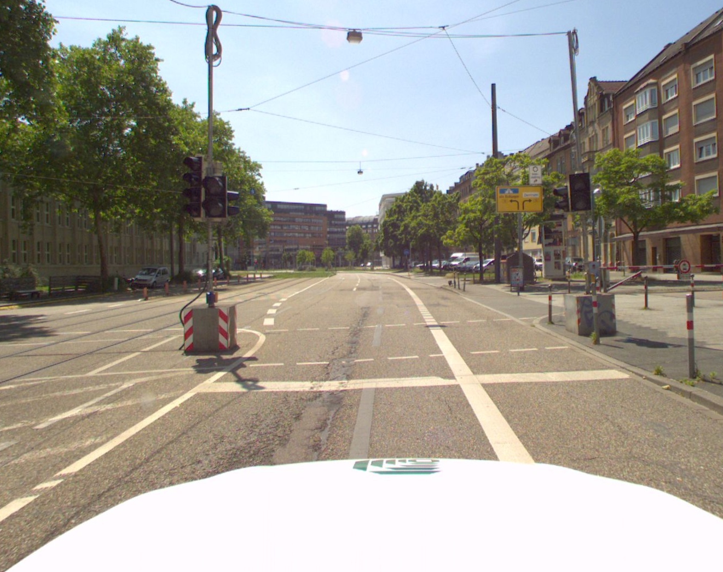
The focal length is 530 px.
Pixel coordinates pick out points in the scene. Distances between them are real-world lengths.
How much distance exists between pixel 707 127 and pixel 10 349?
41545mm

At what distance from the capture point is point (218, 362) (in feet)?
28.5

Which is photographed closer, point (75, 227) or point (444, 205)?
point (75, 227)

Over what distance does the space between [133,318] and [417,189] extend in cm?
5151

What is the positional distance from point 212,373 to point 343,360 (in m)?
2.00

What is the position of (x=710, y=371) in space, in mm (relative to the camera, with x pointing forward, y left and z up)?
(6591, -4458, -1064)

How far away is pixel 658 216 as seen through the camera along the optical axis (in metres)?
28.9

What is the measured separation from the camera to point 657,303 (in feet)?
53.3

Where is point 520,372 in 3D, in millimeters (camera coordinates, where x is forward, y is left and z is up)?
(7088, -2149, -1143)

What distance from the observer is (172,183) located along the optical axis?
42.6m

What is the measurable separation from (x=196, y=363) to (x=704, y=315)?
1124 centimetres

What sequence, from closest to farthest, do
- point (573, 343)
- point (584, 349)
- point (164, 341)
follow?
point (584, 349) < point (573, 343) < point (164, 341)

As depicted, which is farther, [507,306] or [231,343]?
[507,306]

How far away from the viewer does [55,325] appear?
1552cm

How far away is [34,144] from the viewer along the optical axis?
31.4 meters

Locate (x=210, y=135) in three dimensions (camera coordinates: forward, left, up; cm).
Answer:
(965, 271, 270)

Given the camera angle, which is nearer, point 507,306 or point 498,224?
point 507,306

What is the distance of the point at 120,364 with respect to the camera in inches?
346

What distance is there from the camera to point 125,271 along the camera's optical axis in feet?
208

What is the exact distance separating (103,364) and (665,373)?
8285mm

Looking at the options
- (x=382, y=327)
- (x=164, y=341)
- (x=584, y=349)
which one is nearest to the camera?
(x=584, y=349)

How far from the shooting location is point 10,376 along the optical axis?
27.2ft

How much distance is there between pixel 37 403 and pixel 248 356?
10.8 ft
